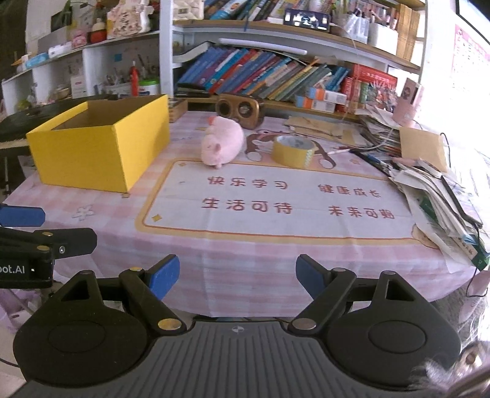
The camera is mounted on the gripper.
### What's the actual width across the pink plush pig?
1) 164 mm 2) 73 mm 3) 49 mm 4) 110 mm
2

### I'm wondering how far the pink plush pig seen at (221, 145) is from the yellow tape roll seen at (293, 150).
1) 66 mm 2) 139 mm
2

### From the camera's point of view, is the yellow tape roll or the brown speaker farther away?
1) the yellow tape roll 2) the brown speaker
2

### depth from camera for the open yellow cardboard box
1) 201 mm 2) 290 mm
2

